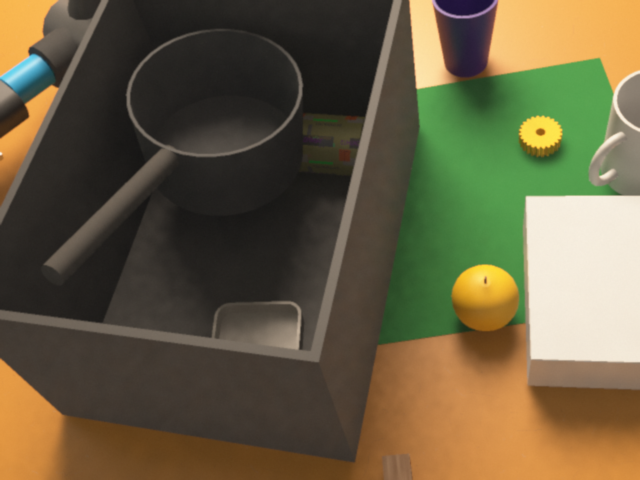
Tell me if the pot at 204,115 is beyond 500 mm from the camera. Return JSON.
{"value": true}
I'd like the distance from the camera to the mug at 621,142. In millimetres, please. Return JSON.
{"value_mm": 820}
need distance the spot at pixel 375,175 to the gear at 540,136
In millimetres, please. Return JSON.
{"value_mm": 276}
How far off is the gear at 540,136 from whoever took this picture in millimetres? Return JSON.
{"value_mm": 925}
Figure out whether the spot at pixel 375,175 or the spot at pixel 323,216 is nearer the camera. Return JSON.
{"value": "spot at pixel 375,175"}
Which is nearer to us in this shot, the cup at 465,34 or the spot at pixel 87,77? Return JSON.
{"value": "spot at pixel 87,77"}
